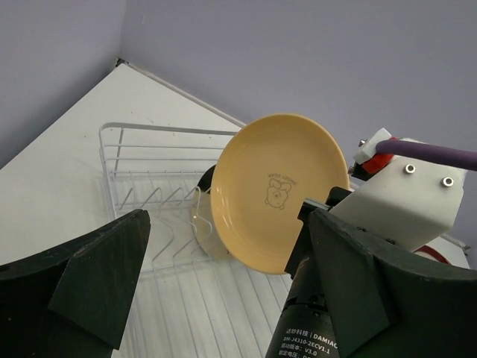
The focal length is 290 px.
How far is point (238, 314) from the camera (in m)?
0.443
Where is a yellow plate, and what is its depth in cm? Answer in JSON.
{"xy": [284, 159], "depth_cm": 37.0}
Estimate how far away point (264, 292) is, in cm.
48.6
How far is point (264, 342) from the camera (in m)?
0.435
